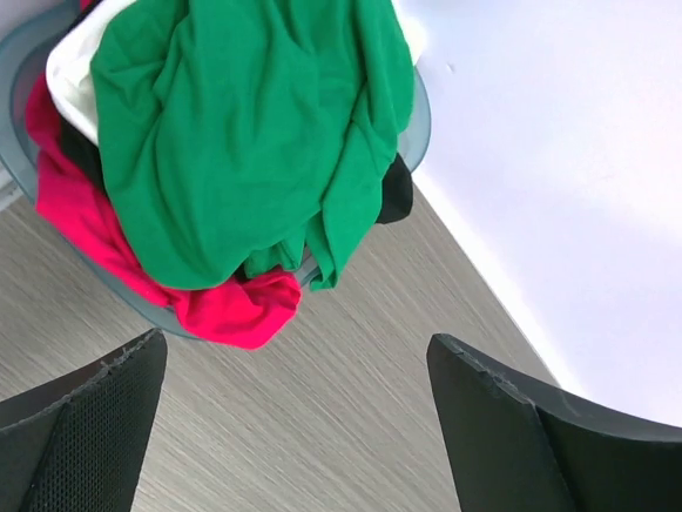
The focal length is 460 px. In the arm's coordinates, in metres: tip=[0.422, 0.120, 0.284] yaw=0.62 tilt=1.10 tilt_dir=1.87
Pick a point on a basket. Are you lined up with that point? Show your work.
Basket: at (2, 109)
Going straight down, the gripper lands at: (127, 344)
Offset right in the picture ≈ -0.096 m
Offset up in the picture ≈ 0.146 m
Picture right, in the arm's axes = (cos(yaw), sin(yaw)) = (cos(0.62), sin(0.62)) = (0.814, 0.581)
Picture up, in the arm's axes = (-sin(yaw), cos(yaw)) = (-0.581, 0.814)
Move = offset right × picture right + offset up × picture up = -0.096 × (0.814, 0.581) + 0.146 × (-0.581, 0.814) = (-0.163, 0.063) m
Goal = tip + move = (0.422, 0.120) + (-0.163, 0.063) = (0.259, 0.183) m
Length of the move = √((-0.163)² + 0.063²) = 0.175 m
Lined up (within 0.02 m)? 0.175 ≥ 0.02, so no
